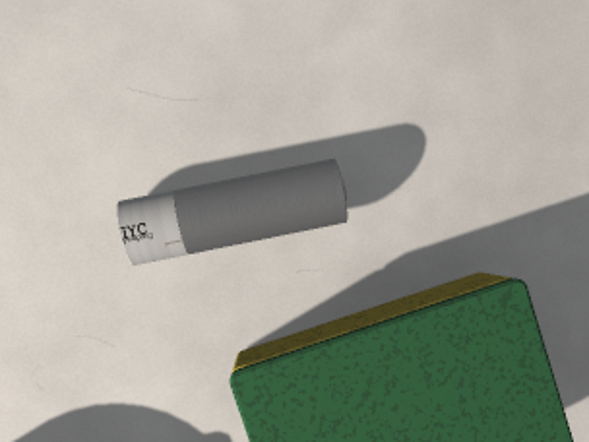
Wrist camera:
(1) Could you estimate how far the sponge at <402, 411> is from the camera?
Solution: 0.197 metres
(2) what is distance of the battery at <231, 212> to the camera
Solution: 0.216 metres
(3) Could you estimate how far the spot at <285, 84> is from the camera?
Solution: 0.239 metres
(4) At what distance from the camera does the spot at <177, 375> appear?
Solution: 0.235 metres
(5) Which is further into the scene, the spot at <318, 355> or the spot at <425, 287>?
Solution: the spot at <425, 287>
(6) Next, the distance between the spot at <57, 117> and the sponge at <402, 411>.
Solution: 0.145 metres
